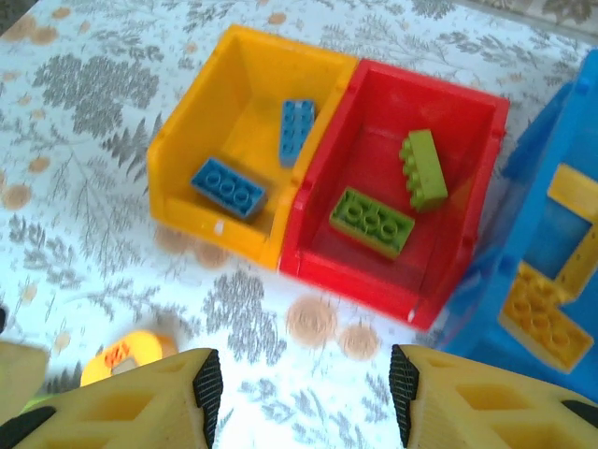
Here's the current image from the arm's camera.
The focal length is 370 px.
### Would you need to add to the blue bin at (486, 299)'s x-coordinate to reach the centre's x?
no

### If one sentence says the blue bin at (486, 299) is not left of centre and another says the blue bin at (486, 299) is not right of centre, which sentence is correct, the second or the first?
the first

